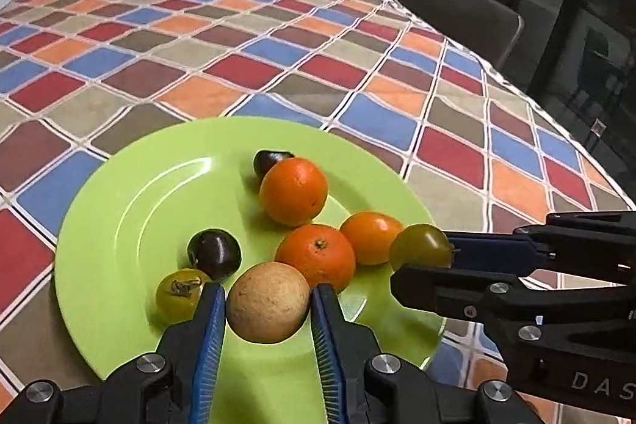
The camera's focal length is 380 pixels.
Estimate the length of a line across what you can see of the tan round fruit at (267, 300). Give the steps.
Physical span ≈ 2.8 cm
Endpoints: (261, 343), (273, 262)
Apparent span = √((273 − 261)² + (343 − 262)²) = 82 px
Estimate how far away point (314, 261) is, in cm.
17.5
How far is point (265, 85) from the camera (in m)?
0.364
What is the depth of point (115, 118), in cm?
29.6
